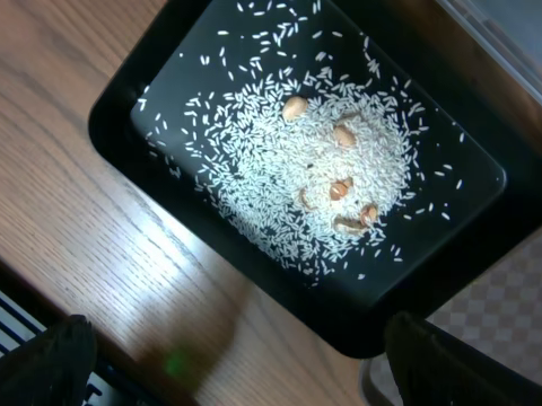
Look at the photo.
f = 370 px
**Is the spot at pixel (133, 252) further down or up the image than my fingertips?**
up

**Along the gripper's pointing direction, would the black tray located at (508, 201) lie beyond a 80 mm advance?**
yes

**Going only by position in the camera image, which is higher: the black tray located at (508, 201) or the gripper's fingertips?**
the black tray located at (508, 201)

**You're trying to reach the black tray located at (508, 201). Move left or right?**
right

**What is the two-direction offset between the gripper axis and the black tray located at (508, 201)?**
195 mm to the right / 41 mm down

